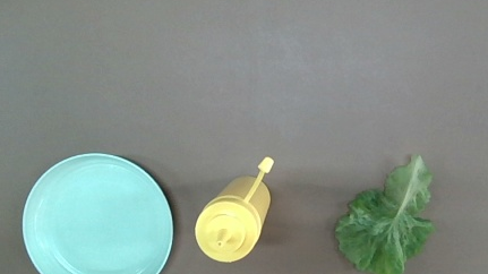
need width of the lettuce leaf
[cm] approx. 10.5 centimetres
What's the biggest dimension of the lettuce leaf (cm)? approx. 15.8 centimetres
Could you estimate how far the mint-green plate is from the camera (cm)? approx. 58.8 centimetres
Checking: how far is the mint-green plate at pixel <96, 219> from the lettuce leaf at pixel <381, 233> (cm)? approx. 38.1 centimetres
